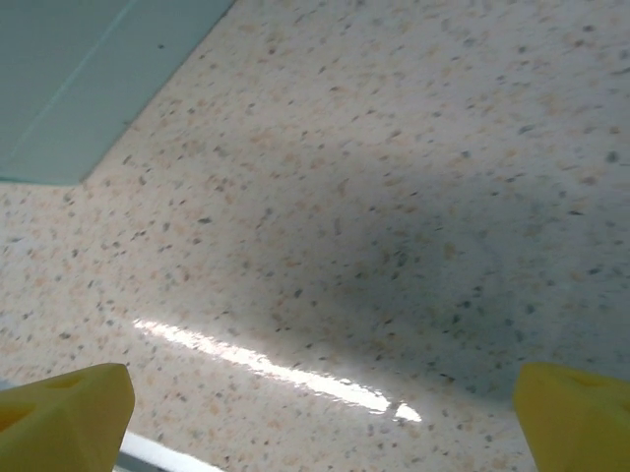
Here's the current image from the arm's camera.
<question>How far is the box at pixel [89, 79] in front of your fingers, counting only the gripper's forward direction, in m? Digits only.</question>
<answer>0.071</answer>
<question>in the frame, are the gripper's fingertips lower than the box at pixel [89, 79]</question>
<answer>yes</answer>
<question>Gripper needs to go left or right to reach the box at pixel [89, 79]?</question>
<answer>left</answer>
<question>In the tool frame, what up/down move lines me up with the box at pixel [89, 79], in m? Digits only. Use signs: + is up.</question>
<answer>0.064</answer>
